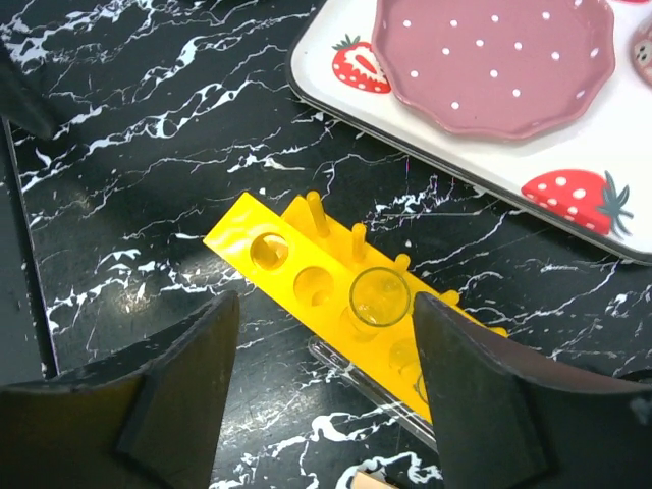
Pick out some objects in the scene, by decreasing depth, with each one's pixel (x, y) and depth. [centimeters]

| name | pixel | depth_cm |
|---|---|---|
| pink plate | [504, 69] | 33.1 |
| white strawberry tray | [590, 177] | 31.4 |
| yellow plastic rack | [306, 261] | 22.1 |
| clear glass tube | [380, 297] | 21.2 |

